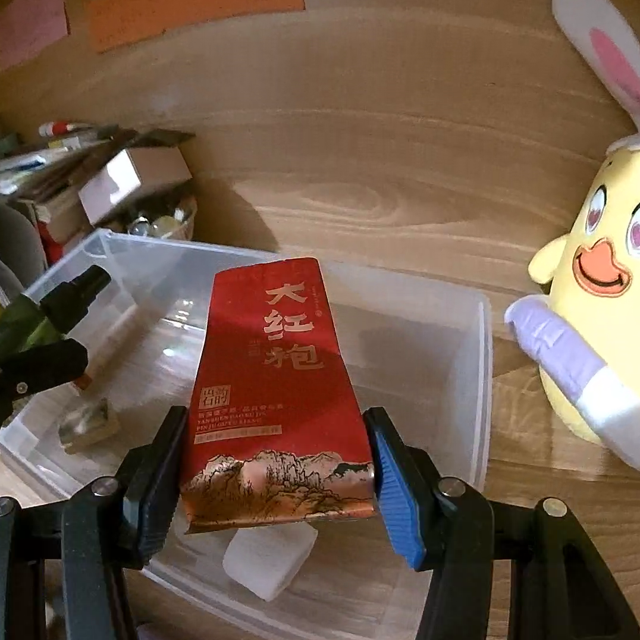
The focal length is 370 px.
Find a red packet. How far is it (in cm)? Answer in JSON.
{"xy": [276, 449], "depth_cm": 9.8}
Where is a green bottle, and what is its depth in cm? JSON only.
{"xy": [28, 323], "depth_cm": 14.0}
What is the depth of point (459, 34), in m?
0.158
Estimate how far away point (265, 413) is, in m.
0.110
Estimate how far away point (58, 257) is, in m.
0.297
